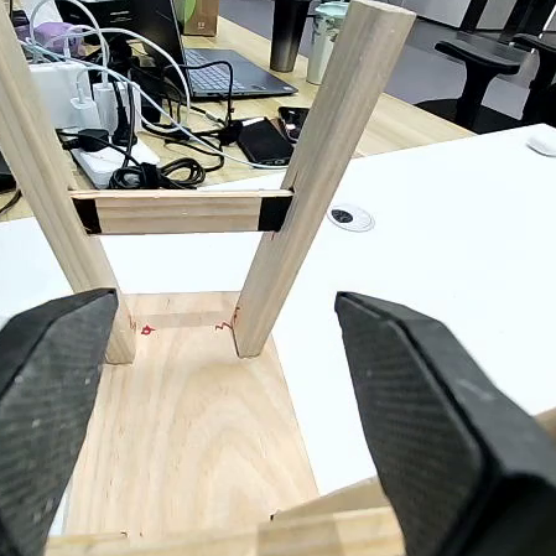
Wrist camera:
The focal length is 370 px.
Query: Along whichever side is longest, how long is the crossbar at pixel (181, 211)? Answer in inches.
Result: 4.6 in
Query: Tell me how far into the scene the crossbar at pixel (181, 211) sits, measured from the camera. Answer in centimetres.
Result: 21.2 cm
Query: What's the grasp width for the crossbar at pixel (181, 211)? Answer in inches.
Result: 1.0 in
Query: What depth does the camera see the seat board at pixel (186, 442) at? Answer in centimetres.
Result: 24.9 cm
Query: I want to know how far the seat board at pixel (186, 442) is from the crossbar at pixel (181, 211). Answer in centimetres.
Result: 15.1 cm
